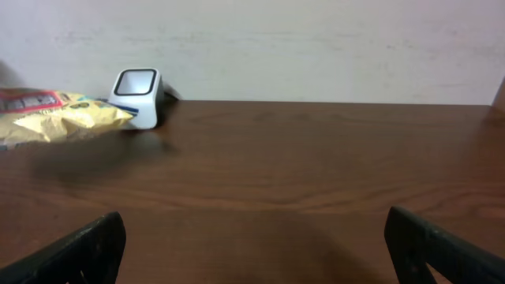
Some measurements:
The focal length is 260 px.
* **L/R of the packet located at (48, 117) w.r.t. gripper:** Left
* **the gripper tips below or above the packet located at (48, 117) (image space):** Below
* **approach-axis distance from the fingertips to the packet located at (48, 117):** 19.3 cm
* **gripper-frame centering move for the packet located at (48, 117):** Left by 22.5 cm; down by 2.1 cm
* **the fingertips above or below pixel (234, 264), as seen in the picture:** Above
